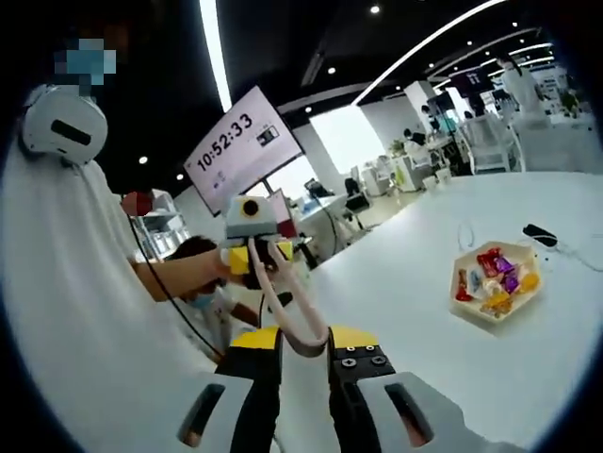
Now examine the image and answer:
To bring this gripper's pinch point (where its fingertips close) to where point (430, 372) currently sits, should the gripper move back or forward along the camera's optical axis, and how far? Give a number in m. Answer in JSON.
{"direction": "forward", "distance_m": 0.074}

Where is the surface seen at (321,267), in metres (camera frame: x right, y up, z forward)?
(0.067, -0.132, 0.785)

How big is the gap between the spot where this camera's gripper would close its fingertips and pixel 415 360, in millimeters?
249

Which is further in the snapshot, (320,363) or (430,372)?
(320,363)

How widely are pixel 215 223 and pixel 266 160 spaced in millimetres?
4127

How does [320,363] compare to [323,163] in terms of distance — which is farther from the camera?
[323,163]

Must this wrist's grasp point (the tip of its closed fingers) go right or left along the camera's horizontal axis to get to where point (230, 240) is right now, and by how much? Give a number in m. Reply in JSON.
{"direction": "left", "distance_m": 0.121}

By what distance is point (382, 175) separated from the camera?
4231 mm

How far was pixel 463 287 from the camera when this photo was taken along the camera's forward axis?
284 millimetres

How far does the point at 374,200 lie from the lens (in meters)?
4.535

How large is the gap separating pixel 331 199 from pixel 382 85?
173.74 inches

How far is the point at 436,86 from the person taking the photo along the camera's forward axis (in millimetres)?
3892

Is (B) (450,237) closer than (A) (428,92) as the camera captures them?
Yes

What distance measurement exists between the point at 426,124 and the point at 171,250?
6884 mm

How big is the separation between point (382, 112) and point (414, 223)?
588.8 centimetres

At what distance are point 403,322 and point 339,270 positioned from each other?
36.2cm

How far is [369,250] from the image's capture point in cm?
69.9

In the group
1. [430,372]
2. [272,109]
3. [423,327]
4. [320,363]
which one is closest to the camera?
[430,372]

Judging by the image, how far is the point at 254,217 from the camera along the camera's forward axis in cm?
28.5

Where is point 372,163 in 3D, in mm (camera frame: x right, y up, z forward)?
(1628, 1699, 4402)

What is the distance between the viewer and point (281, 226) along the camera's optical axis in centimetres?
93.3

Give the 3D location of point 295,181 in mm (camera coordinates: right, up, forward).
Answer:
(-237, 1305, 4830)

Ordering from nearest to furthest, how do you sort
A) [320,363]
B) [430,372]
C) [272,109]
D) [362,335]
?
[362,335] → [430,372] → [320,363] → [272,109]

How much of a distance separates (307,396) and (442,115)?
4.213m

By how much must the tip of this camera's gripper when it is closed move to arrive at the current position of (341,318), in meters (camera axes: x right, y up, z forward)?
(0.077, -0.147, 0.319)

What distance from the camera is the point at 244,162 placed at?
78.9 centimetres

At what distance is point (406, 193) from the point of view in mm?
3744
